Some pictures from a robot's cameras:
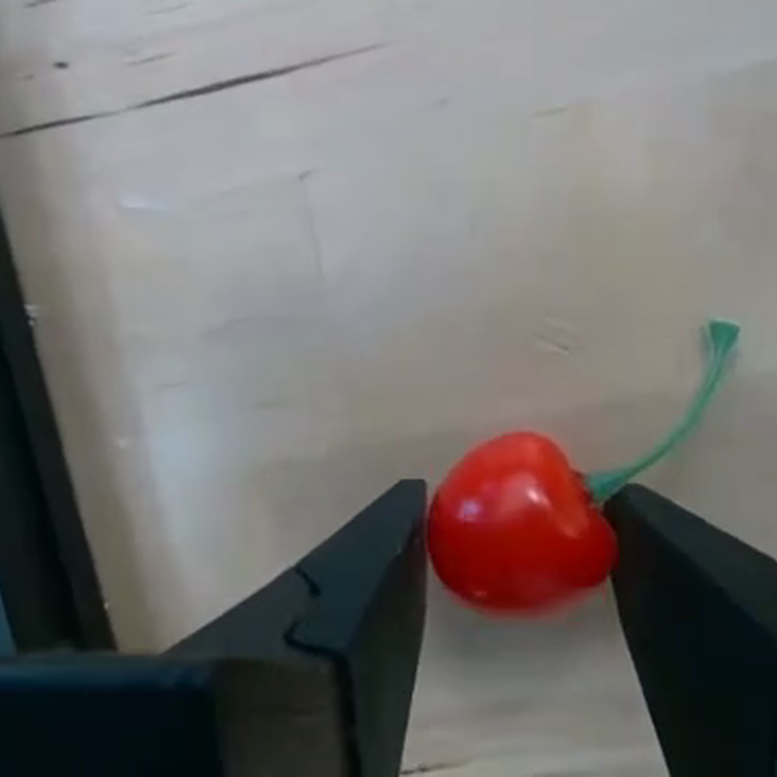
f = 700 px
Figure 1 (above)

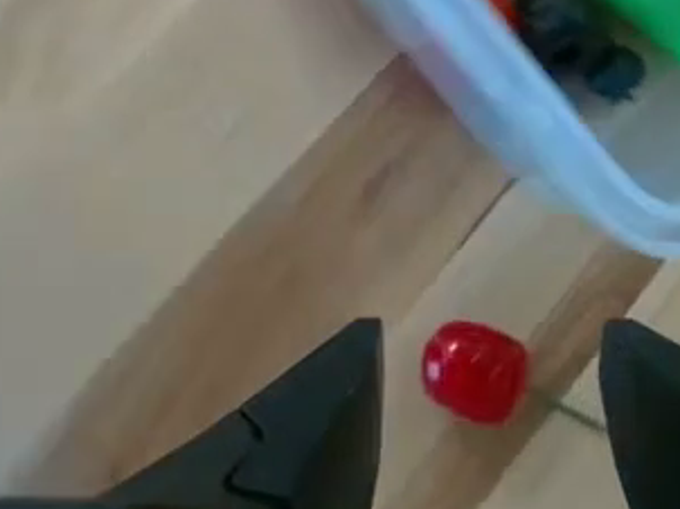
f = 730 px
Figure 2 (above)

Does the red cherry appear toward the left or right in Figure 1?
Right.
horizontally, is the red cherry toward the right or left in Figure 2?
Right.
